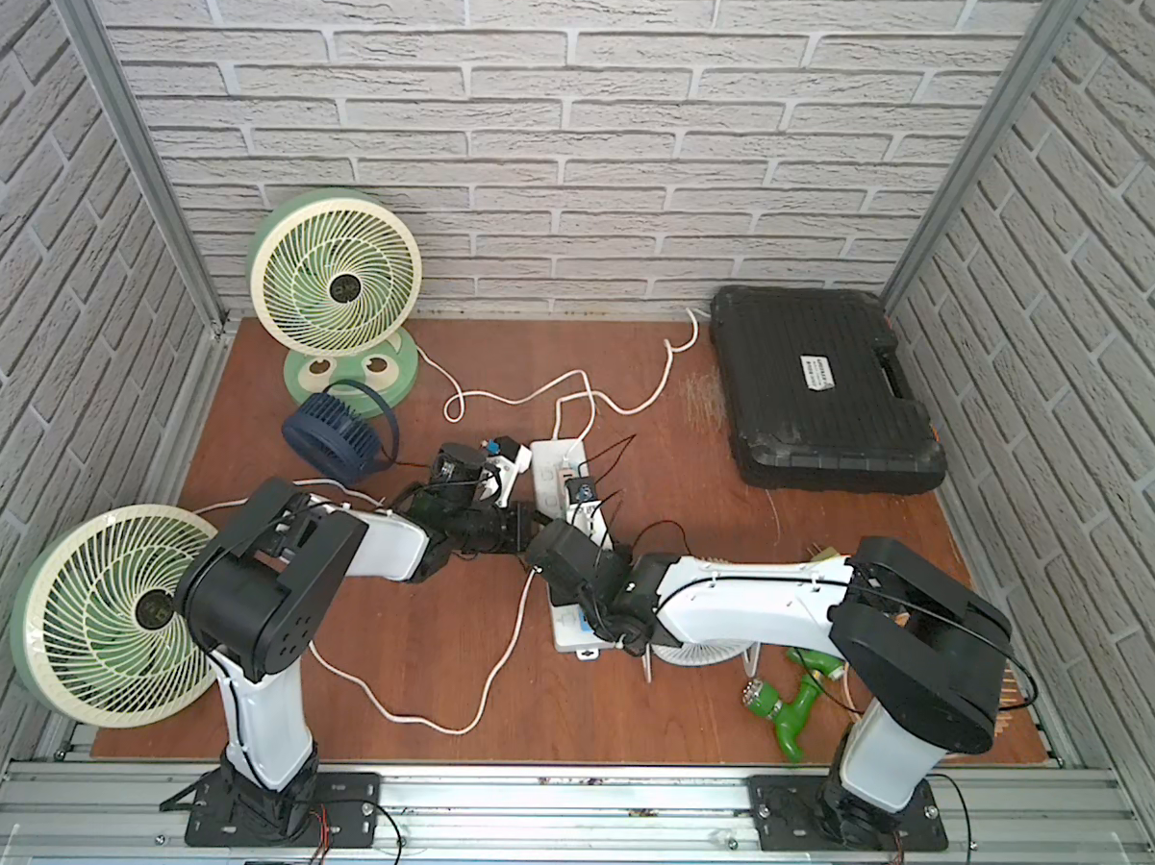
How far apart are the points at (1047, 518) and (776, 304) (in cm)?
47.3
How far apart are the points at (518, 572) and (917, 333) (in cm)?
77.7
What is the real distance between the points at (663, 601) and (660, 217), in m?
0.685
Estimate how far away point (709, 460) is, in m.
1.044
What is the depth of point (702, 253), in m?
1.165
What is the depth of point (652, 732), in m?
0.810
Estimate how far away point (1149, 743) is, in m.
0.739
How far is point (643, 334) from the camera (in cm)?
121.7
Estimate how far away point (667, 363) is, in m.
1.117
